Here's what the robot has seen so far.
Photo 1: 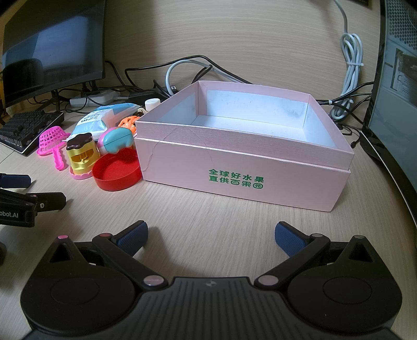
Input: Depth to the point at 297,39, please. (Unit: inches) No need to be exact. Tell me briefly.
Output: Depth: 11 inches.
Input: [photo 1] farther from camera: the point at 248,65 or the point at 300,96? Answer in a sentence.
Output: The farther one is the point at 248,65.
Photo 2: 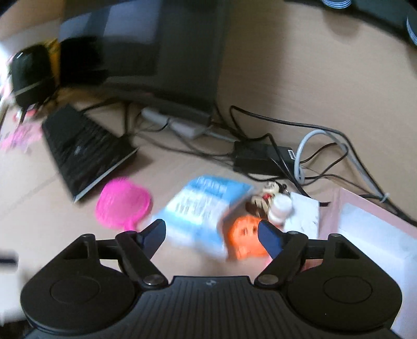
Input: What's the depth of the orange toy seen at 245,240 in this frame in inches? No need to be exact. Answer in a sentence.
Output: The orange toy seen at 245,240 sits about 7 inches away.
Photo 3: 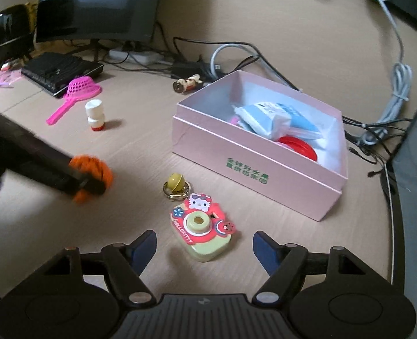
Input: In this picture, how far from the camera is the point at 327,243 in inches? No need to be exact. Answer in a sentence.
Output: It's about 8 inches away.
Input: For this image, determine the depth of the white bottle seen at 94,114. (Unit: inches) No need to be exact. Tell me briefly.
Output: Roughly 10 inches.
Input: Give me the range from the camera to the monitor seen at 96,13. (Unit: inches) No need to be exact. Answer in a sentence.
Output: The camera is 15 inches from the monitor seen at 96,13.
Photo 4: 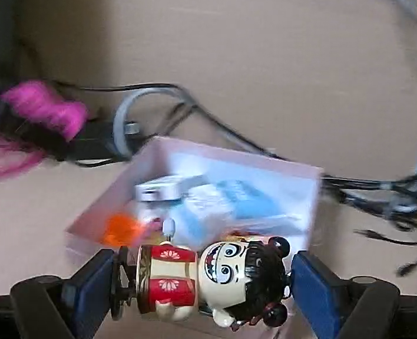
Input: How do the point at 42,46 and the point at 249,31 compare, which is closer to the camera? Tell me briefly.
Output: Should be the point at 249,31.
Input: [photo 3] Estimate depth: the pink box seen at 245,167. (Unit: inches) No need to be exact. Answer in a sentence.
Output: The pink box seen at 245,167 sits about 9 inches away.
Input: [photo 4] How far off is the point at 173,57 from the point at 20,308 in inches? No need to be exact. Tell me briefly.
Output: About 19 inches.
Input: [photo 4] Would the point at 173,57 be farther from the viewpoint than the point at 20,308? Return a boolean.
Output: True
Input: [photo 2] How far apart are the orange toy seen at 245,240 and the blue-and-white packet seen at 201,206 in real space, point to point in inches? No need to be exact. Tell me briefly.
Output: Looks like 2 inches.
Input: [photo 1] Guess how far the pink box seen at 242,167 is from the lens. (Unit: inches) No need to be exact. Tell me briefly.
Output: Close to 6 inches.
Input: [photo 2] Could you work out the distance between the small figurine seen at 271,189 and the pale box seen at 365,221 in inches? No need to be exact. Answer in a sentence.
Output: The distance is about 5 inches.
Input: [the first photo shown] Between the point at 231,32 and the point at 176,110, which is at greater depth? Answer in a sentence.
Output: The point at 231,32 is deeper.
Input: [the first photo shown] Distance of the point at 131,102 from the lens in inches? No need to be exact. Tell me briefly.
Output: Roughly 15 inches.
